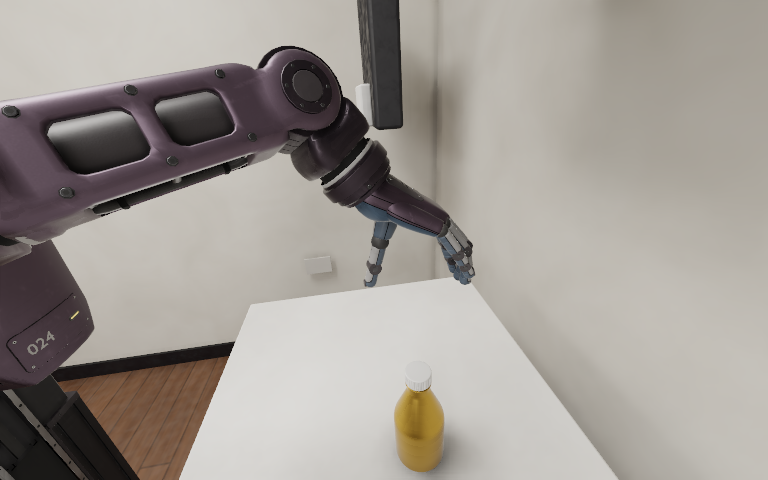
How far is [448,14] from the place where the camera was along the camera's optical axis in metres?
1.27

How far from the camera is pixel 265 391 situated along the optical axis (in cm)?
55.6

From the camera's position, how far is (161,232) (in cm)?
161.0

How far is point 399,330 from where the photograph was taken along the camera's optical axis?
67.9 cm

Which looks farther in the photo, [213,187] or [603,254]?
[213,187]

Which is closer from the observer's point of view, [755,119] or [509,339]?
[755,119]

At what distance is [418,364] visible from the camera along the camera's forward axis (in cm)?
39.1

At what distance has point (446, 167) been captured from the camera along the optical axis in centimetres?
151.9

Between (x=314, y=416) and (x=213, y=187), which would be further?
(x=213, y=187)

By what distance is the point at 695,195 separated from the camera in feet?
1.48

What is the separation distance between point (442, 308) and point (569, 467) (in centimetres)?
37.2

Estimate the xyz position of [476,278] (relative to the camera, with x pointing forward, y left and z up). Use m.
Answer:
(1.307, -0.400, -0.167)

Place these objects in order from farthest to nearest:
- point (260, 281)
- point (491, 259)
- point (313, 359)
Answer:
1. point (260, 281)
2. point (491, 259)
3. point (313, 359)

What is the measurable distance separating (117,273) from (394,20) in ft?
6.17

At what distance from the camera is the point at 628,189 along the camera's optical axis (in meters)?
0.56

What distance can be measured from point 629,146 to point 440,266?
1336mm

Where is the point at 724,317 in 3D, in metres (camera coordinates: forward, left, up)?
(0.432, -0.487, -0.111)

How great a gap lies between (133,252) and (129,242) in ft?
0.20

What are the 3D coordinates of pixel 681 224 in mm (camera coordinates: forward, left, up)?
(474, -466, 24)

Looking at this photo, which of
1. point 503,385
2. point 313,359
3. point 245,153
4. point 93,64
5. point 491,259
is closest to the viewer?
point 245,153

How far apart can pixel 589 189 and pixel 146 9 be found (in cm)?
173.3

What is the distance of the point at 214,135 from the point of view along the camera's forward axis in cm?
19.1

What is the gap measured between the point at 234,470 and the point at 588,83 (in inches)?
36.47
